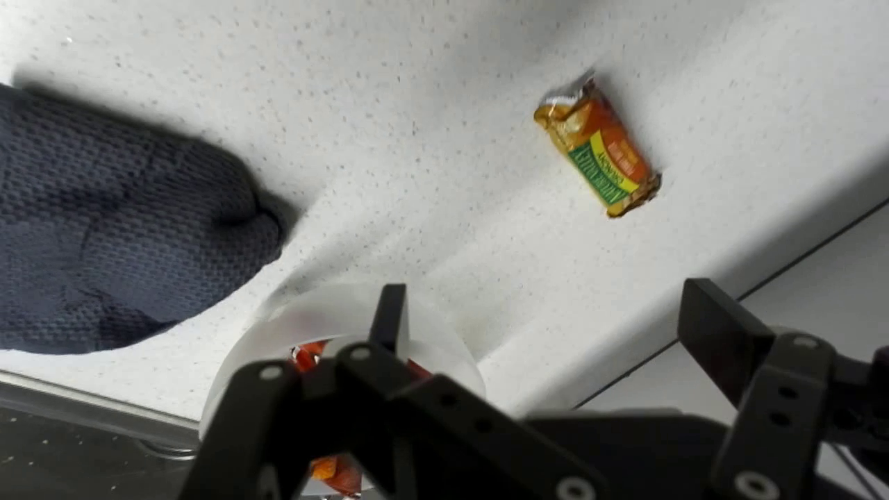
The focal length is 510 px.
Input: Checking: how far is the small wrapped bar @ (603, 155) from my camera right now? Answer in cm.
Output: 32 centimetres.
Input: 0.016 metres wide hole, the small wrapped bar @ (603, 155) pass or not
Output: No.
